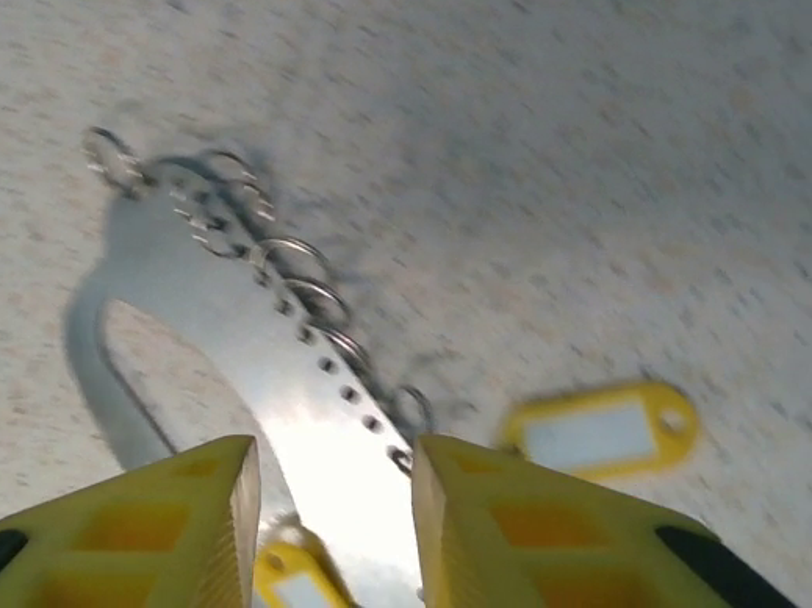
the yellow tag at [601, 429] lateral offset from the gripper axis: right 3 in
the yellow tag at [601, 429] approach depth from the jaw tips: 2 in
